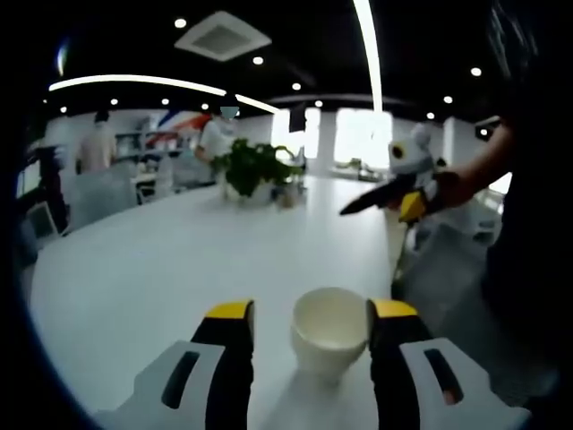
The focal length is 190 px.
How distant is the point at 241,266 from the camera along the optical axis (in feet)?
1.315

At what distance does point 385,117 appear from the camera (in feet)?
14.571

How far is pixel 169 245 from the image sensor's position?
0.442 metres

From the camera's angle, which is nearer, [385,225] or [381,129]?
[385,225]

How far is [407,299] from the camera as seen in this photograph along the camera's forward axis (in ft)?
1.043

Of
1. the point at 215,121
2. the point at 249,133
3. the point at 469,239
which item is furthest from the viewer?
the point at 249,133

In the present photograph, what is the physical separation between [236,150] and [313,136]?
4.972 meters

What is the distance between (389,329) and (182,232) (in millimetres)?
640

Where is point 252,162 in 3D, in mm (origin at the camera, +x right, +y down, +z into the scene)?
(-214, -229, 710)

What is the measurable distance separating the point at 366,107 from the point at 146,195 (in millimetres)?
5451

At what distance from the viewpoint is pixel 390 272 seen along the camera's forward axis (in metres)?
0.404

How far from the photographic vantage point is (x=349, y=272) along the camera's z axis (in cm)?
40.7

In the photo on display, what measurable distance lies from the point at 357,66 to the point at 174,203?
3779 mm

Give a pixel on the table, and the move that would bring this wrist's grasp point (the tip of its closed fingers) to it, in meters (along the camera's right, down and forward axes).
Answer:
(161, 270), offset (-0.330, 0.064, 0.210)

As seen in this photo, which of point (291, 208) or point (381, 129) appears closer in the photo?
point (291, 208)

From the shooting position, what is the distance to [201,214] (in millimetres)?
711

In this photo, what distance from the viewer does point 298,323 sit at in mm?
149

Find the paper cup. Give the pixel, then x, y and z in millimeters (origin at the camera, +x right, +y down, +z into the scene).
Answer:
[330,330], at (22, 97, 148)

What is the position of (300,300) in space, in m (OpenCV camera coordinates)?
(-0.006, 0.078, 0.174)
